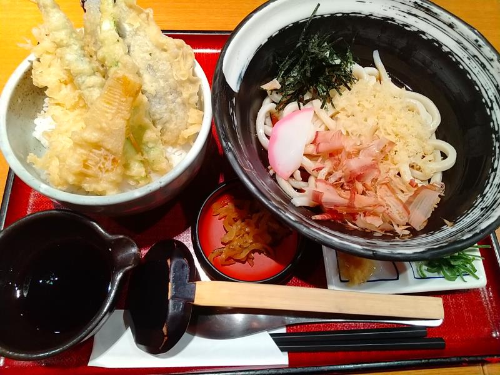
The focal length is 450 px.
the small red bowl at x=240, y=270 how wide
Roughly is fine. 0.08 m
longest dimension the white rectangular plate
Roughly is fine. 0.11 m
What's the z-distance of the white paper napkin from the camera? Roughly is fine. 0.29 m
How long would the white paper napkin be if I held it up to a ruler? Roughly is fine. 0.12 m
